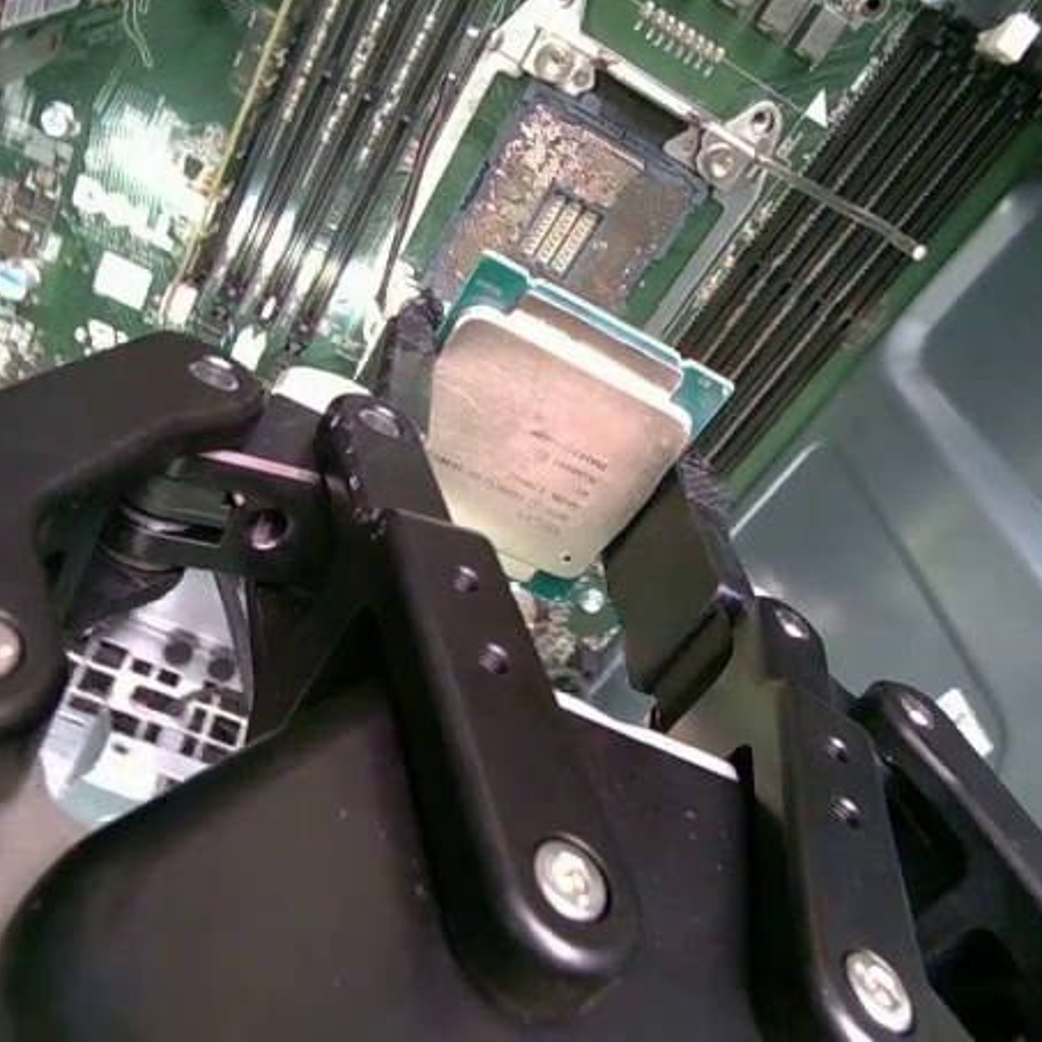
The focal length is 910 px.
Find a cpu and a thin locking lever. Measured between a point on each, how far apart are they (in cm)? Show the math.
Cpu: pixel (578, 424), depth ~ 14.3 cm
Thin locking lever: pixel (854, 210), depth ~ 22.1 cm
Offset across the image ~ 9.6 cm
Depth offset = 22.1 - 14.3 = 7.8 cm
Total distance = sqrt(offset across the image**2 + depth offset**2) = sqrt(9.6**2 + 7.8**2) = 12.4 cm
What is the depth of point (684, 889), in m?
0.076
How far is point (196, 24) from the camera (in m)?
0.208
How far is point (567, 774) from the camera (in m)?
0.071
